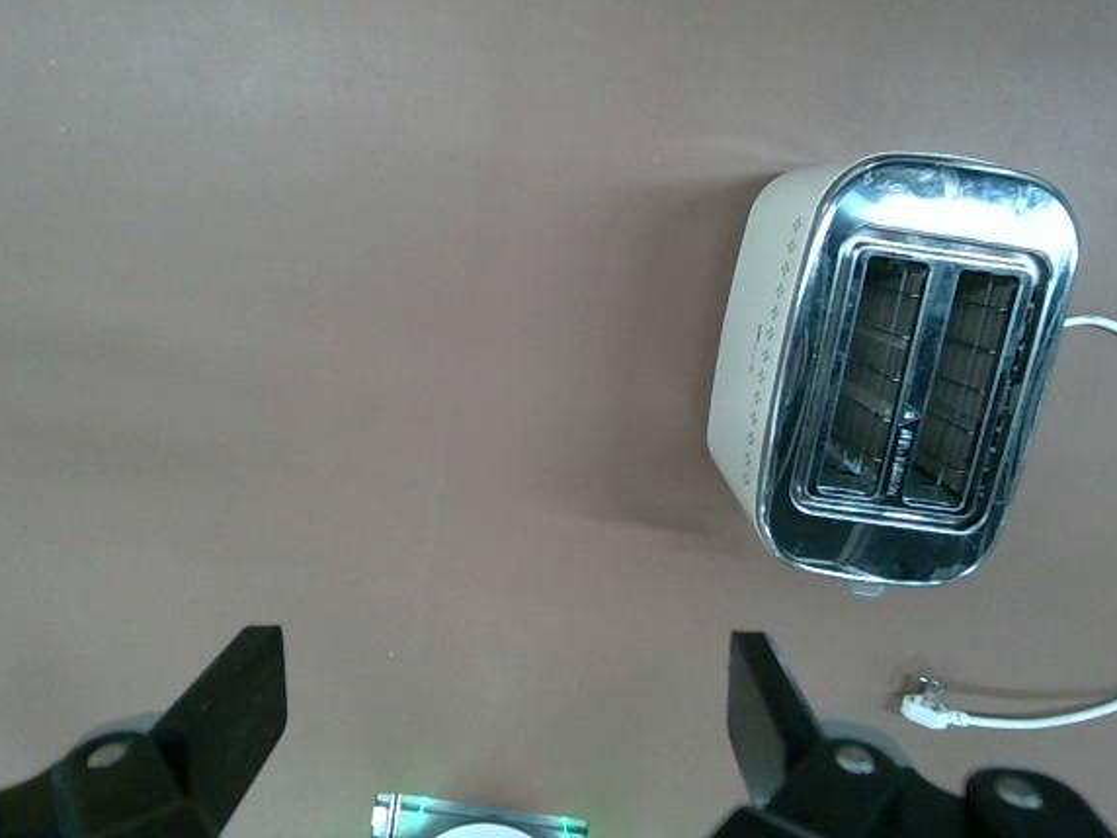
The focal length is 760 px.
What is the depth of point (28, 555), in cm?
63.8
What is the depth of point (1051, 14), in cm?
55.4
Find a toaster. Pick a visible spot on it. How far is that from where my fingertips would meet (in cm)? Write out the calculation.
Where the fingertips would meet: at (513, 647), depth ≈ 16.4 cm
Toaster: at (903, 282), depth ≈ 43.3 cm
Ahead = object depth - fingertip depth = 43.3 - 16.4 = 26.9 cm
Right of the fingertips ≈ 20.6 cm
Down from the fingertips ≈ -11.2 cm
Distance = √(ahead² + right² + down²) = √(26.9² + 20.6² + (-11.2)²) = 35.7 cm
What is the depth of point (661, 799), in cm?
69.0
